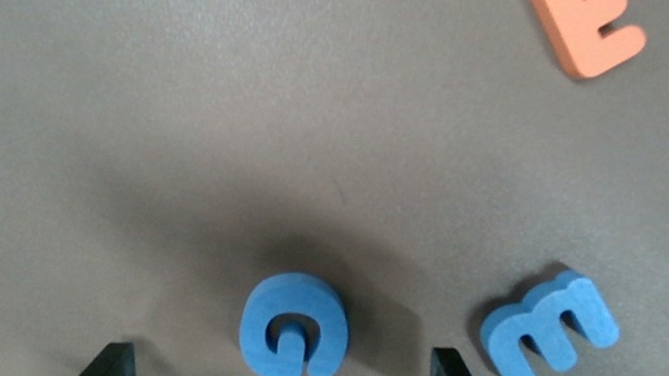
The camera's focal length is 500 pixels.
<question>If you crop this photo a little at a time from the top edge, which of the orange letter located at 572,18 or the blue foam letter located at 294,292 gets cut off first?</question>
<answer>the orange letter</answer>
<question>If the screen darkens row by row starting at the bottom, which of the orange letter located at 572,18 or the blue foam letter located at 294,292 goes dark first?</question>
<answer>the blue foam letter</answer>
<question>If this photo were printed on thin paper and viewed through the back against a light, would the blue foam letter located at 294,292 appear to the right or left of the orange letter located at 572,18?</question>
<answer>right</answer>
<question>Suppose a camera move to centre the orange letter located at 572,18 is too large. Which side of centre will the orange letter located at 572,18 end up on, left or right?</question>
<answer>left</answer>
